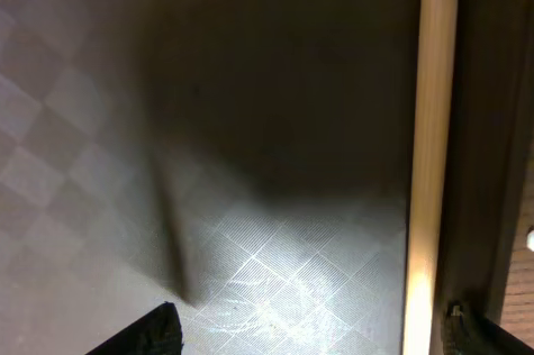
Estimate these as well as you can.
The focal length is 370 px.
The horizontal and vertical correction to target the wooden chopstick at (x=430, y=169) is 0.031 m right and 0.041 m up.
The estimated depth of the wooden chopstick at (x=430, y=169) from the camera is 0.089 m.
